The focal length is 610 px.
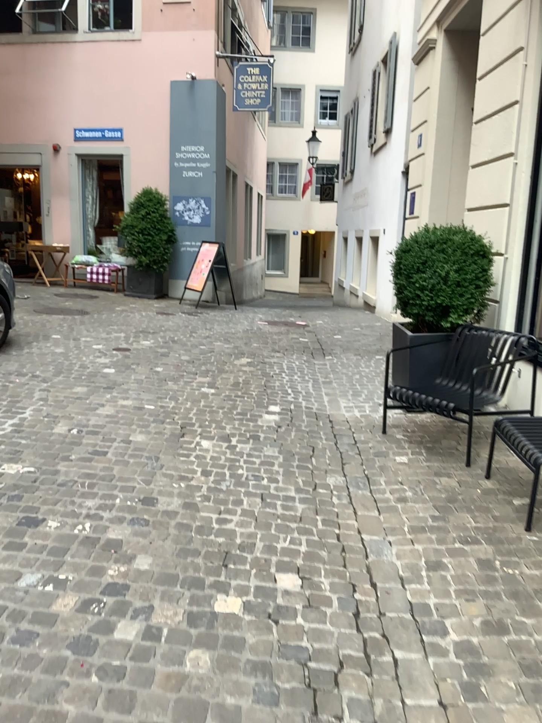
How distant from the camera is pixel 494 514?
10.1 feet

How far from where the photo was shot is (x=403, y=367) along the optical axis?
4.55 m

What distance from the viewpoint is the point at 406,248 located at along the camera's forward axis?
4.61m

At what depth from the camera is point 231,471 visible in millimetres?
3480

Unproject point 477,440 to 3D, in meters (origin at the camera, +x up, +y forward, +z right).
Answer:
(-0.58, 4.02, 1.38)

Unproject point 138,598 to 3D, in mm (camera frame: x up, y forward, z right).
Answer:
(-921, 2273, -494)

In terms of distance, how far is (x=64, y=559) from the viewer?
247 centimetres

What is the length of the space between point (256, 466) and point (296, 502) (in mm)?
471

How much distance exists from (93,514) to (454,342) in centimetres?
296

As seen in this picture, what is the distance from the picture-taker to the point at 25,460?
11.0 ft

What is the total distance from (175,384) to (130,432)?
1110 mm

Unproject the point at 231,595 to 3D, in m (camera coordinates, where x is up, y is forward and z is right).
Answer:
(-0.95, 2.36, -0.15)

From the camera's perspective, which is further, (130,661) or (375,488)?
(375,488)

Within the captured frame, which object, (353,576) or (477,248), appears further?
(477,248)

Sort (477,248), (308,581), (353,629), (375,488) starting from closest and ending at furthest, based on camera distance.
1. (353,629)
2. (308,581)
3. (375,488)
4. (477,248)

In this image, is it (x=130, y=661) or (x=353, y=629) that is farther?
(x=353, y=629)

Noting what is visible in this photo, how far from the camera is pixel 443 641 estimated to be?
2.20m

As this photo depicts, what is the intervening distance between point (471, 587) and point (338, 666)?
75 cm

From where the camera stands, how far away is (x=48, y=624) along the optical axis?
210 cm

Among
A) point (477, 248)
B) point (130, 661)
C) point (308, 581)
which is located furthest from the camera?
point (477, 248)

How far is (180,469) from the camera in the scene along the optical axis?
11.3 feet

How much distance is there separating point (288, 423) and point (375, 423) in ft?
2.17

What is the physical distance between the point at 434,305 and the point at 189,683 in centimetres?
329
